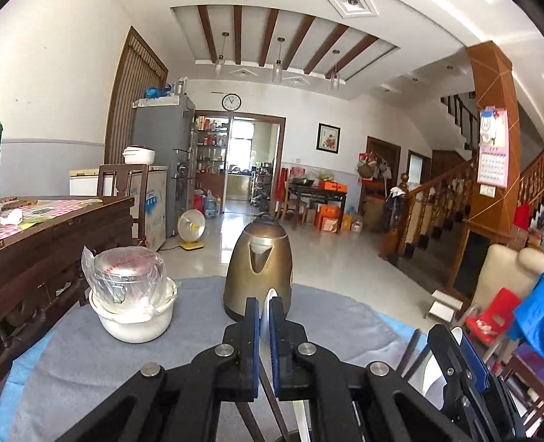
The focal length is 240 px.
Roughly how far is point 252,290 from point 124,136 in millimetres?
2388

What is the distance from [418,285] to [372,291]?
0.692m

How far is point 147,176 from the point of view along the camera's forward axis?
3.999 feet

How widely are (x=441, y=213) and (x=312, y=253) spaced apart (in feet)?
6.121

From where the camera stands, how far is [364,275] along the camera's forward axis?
211.9cm

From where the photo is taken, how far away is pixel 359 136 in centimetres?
403.5

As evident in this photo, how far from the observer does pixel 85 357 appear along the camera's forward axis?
0.773ft

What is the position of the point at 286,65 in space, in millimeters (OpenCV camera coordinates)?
(239, -2280, 2888)

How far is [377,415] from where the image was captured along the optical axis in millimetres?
48

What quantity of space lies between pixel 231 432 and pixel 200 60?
386.7cm

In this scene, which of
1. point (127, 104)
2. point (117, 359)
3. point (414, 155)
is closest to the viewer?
point (117, 359)

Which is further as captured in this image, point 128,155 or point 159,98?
point 159,98

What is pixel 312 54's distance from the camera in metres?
2.516

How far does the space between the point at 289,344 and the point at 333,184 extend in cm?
365.7

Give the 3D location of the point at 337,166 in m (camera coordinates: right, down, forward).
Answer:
(1.201, -1.007, 4.114)

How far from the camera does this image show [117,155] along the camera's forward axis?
1913mm

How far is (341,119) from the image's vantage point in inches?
154.50

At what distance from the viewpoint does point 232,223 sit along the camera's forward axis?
341.2 centimetres

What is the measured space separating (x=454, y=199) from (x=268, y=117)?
3191 mm

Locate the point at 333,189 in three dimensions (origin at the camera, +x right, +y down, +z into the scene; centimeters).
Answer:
(94.8, -49.2, 355.0)

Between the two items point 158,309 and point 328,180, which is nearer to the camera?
point 158,309

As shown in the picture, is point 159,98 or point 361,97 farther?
point 361,97

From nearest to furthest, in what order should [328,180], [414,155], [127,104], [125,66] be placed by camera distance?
1. [125,66]
2. [127,104]
3. [328,180]
4. [414,155]
